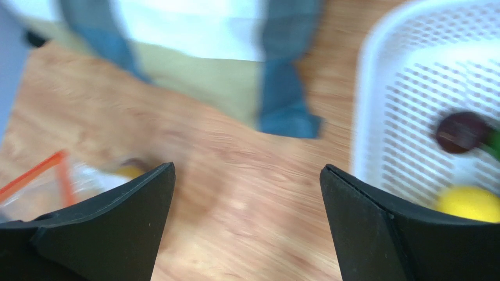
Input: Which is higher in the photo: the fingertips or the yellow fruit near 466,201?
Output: In the photo, the fingertips appear higher than the yellow fruit near 466,201.
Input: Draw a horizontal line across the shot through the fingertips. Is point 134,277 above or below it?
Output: In the shot, point 134,277 is below the fingertips.
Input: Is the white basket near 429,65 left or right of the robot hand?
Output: I'm going with right.
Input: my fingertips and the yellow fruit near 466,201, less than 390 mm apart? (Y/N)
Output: Y
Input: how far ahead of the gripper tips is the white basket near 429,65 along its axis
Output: About 20.0 cm, forward only.
